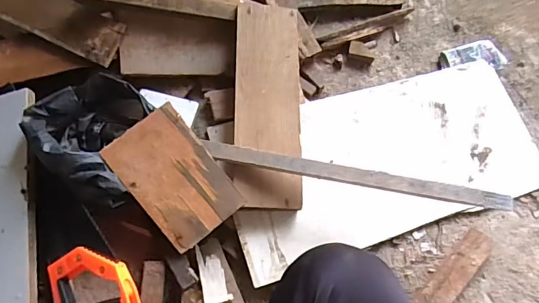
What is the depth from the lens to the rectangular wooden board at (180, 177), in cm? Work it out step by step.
Edge pixels: (134, 125), (216, 228)
Actual span parallel to the image plane ≈ 19.0 cm
Span in pixels = √((216 - 134)² + (228 - 125)²) = 132 px
Focal length ≈ 430 px
Distance from the camera = focal length · actual span / span in pixels = 430 · 19.0 / 132 = 61.9 cm
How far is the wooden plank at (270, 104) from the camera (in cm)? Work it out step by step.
Edge pixels: (266, 6), (266, 208)
Actual span parallel to the image plane ≈ 32.8 cm
Span in pixels = 208 - 6 = 202 px
Distance from the camera = focal length · actual span / span in pixels = 430 · 32.8 / 202 = 69.8 cm
